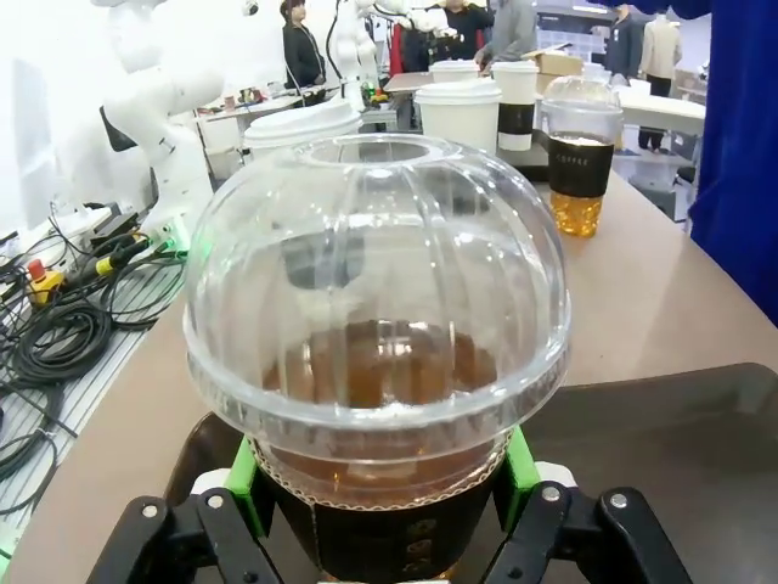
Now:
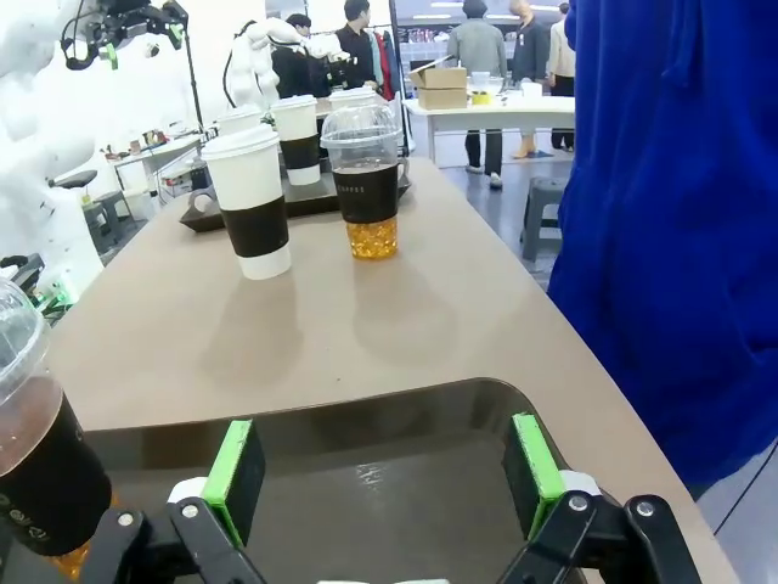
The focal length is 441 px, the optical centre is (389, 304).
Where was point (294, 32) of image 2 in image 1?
[401, 3]
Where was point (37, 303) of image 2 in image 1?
[140, 247]
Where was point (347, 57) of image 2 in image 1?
[453, 34]
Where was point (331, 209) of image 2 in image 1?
hidden
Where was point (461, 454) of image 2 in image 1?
[735, 433]
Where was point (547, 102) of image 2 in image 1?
[656, 102]
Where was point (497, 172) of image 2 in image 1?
hidden
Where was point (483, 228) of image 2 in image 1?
[665, 219]
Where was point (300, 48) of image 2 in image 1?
[405, 19]
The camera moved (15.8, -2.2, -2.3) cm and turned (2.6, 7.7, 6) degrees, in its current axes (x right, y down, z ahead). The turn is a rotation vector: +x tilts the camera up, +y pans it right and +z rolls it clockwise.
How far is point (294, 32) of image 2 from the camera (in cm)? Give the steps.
Same point in image 1: (401, 3)
Lens distortion: too large to triangulate
Depth ≈ 215.4 cm
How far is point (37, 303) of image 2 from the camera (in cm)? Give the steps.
Same point in image 1: (140, 247)
Lens distortion: too large to triangulate
Depth ≈ 72.6 cm
